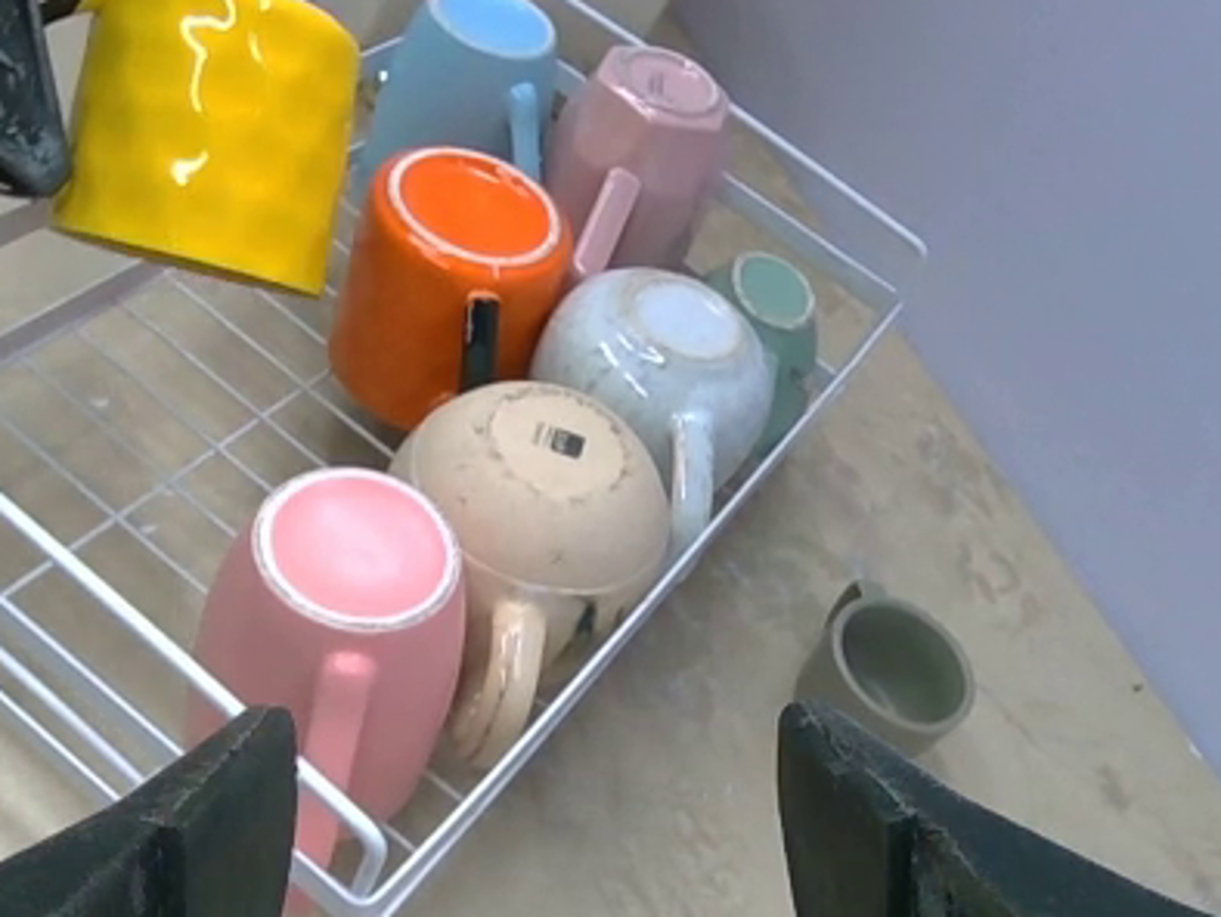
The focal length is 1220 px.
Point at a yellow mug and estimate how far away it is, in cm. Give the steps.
Pixel: (209, 122)
Endpoints: (75, 98), (347, 143)
Span in the image = √((347 − 75)² + (143 − 98)²) = 276 px
Actual span ≈ 8.2 cm
Depth = focal length × actual span / span in the image = 1220 × 8.2 / 276 = 36.2 cm
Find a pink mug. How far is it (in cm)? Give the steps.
Pixel: (333, 618)
Endpoints: (251, 524), (448, 703)
Span in the image = √((448 − 251)² + (703 − 524)²) = 266 px
Actual span ≈ 7.4 cm
Depth = focal length × actual span / span in the image = 1220 × 7.4 / 266 = 33.9 cm
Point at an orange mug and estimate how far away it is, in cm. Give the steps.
Pixel: (466, 246)
Endpoints: (350, 266), (547, 320)
Span in the image = √((547 − 350)² + (320 − 266)²) = 204 px
Actual span ≈ 7.9 cm
Depth = focal length × actual span / span in the image = 1220 × 7.9 / 204 = 47.2 cm
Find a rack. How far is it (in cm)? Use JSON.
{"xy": [85, 463], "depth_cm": 50.9}
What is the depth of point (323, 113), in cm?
37.9
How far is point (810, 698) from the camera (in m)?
0.525
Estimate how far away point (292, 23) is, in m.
0.364
